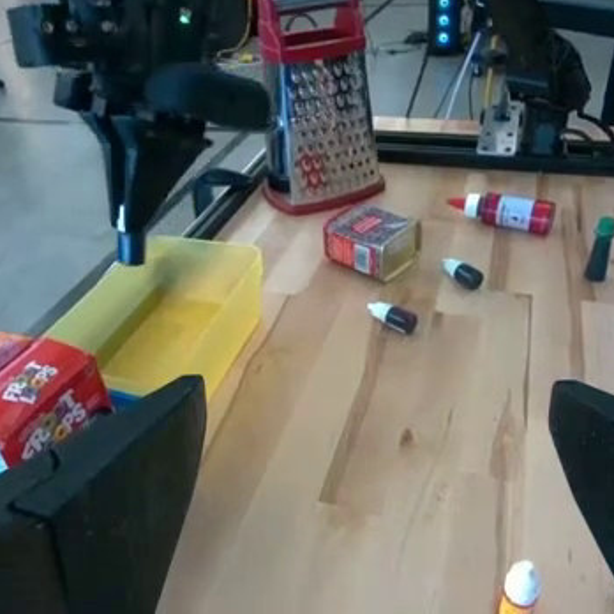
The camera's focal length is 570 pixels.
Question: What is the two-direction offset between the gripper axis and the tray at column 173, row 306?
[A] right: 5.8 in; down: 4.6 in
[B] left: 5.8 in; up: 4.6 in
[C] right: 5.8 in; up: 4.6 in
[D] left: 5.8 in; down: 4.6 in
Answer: D

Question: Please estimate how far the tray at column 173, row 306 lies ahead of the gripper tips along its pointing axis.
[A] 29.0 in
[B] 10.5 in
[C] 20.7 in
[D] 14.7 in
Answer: D

